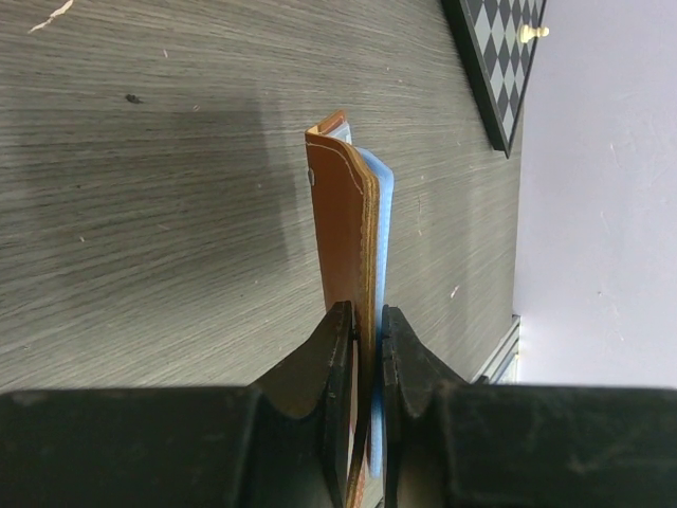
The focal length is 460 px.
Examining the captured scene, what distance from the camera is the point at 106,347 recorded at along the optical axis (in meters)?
0.193

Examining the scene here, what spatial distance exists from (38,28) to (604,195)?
2.403 ft

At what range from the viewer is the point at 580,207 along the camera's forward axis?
2.315 ft

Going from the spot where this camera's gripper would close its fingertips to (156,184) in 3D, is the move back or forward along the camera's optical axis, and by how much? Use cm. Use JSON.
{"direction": "forward", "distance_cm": 5.4}

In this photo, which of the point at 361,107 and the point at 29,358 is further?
the point at 361,107

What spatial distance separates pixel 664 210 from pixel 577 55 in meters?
0.266

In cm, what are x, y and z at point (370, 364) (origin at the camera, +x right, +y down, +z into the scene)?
(0.8, 2.8, 11.6)

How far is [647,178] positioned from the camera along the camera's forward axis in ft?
2.109

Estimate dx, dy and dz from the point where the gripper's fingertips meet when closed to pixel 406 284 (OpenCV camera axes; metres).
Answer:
(0.056, 0.009, 0.267)

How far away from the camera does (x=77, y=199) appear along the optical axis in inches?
7.00

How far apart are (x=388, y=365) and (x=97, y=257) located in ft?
0.470

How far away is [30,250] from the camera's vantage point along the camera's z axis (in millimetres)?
167

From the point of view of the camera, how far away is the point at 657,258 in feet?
2.165

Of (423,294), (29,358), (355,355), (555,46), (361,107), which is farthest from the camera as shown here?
(555,46)

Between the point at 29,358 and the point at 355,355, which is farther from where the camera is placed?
the point at 29,358

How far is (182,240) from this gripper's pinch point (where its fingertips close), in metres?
0.108

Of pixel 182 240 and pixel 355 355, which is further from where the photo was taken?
pixel 182 240

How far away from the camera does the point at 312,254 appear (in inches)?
11.74

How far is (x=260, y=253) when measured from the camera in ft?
0.853

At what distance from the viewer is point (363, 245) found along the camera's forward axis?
112 millimetres

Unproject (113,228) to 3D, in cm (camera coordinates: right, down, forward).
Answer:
(-9.0, -1.0, 19.0)

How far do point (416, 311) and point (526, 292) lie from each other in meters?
0.439

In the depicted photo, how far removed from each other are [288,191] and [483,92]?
322mm

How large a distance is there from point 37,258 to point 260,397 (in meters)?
0.165

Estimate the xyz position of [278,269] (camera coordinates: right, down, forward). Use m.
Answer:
(-0.035, 0.009, 0.273)

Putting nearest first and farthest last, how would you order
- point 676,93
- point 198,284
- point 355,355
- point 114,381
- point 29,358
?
1. point 355,355
2. point 29,358
3. point 114,381
4. point 198,284
5. point 676,93

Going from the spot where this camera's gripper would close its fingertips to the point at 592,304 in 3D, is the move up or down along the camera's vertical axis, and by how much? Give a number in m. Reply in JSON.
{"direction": "down", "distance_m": 0.065}
